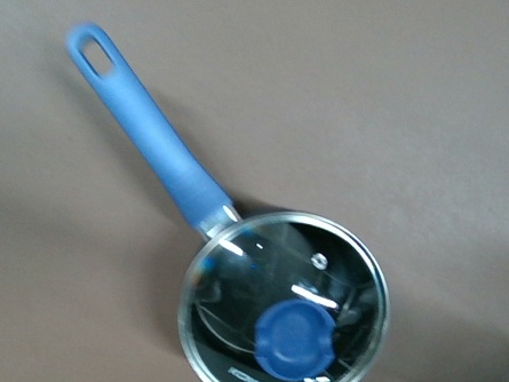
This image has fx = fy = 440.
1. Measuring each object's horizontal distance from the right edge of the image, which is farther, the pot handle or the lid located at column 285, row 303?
The pot handle
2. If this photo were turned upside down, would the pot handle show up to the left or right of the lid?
Right
